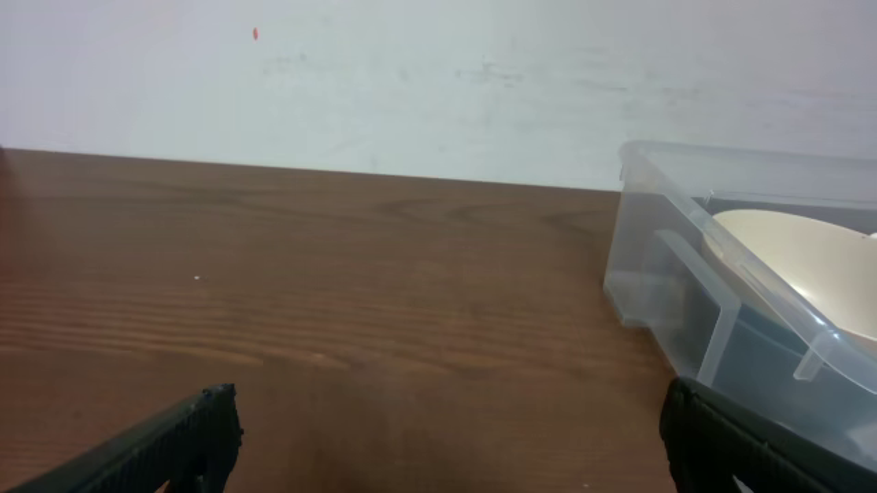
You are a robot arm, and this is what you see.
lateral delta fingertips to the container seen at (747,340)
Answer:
Right: 16.5 centimeters
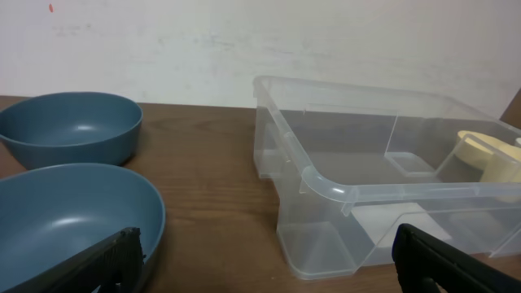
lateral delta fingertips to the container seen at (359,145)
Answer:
Right: 17.9 centimeters
